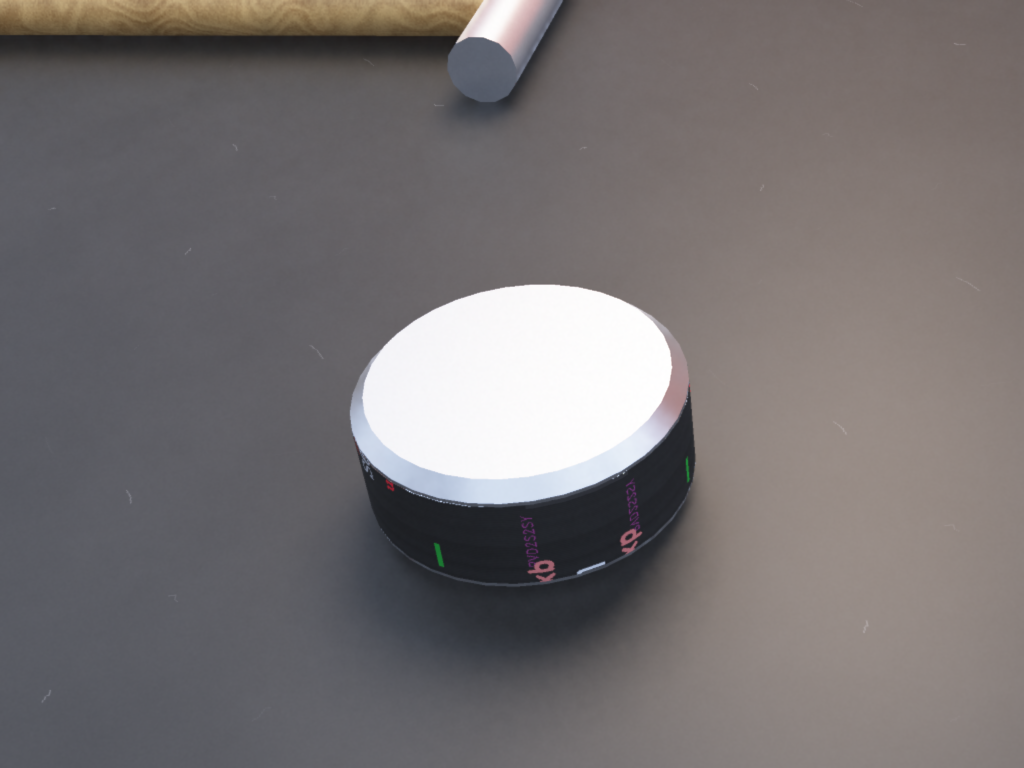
In this image, the depth of the can at (x=525, y=435) is roughly 358 mm.
Seen from the camera, the surface at (x=486, y=530) lies at a depth of 352 mm.
Judging by eye, the surface at (x=481, y=339) is 390 mm from the camera.
Going straight from the surface at (x=486, y=530) to the can at (x=525, y=435) covers 24 mm.
The surface at (x=691, y=427) appears at a camera distance of 378 mm.
